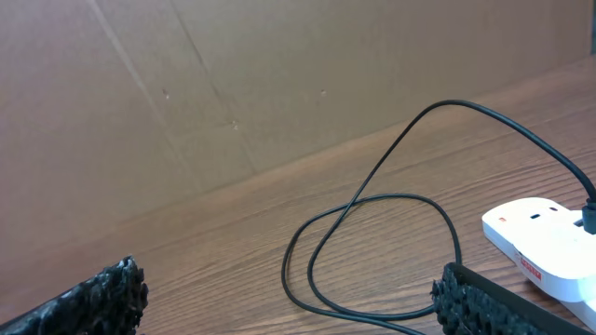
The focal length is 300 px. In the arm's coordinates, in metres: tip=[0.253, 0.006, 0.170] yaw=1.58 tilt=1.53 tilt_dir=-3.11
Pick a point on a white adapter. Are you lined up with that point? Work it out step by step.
White adapter: at (522, 229)
Going straight down, the gripper lands: below the picture
Error right in the picture ≈ 0.149 m
Error up in the picture ≈ 0.142 m
Picture right, in the arm's axes = (cos(yaw), sin(yaw)) = (cos(1.58), sin(1.58)) = (-0.009, 1.000)
Picture up, in the arm's axes = (-sin(yaw), cos(yaw)) = (-1.000, -0.009)
Move = error right × picture right + error up × picture up = 0.149 × (-0.009, 1.000) + 0.142 × (-1.000, -0.009) = (-0.143, 0.148) m
Goal = tip + move = (0.253, 0.006) + (-0.143, 0.148) = (0.110, 0.154) m
Distance to move = √((-0.143)² + 0.148²) = 0.206 m
Lined up (within 0.02 m)? 0.206 ≥ 0.02, so no
